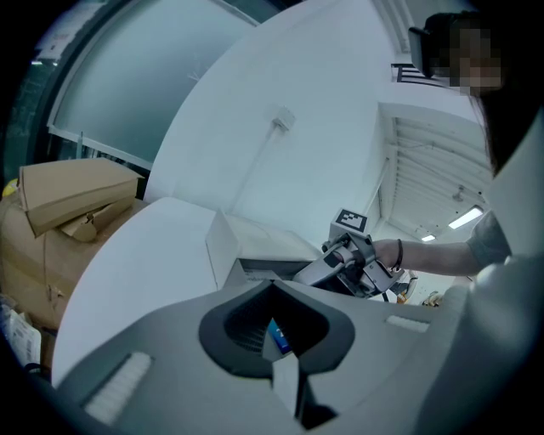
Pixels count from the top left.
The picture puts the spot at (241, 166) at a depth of 51.4 cm.
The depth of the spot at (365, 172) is 131.6 cm.
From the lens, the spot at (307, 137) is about 62.8 cm away.
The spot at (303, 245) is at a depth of 33.3 cm.
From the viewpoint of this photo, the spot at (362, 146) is 101.9 cm away.
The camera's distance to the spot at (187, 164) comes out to 38.7 cm.
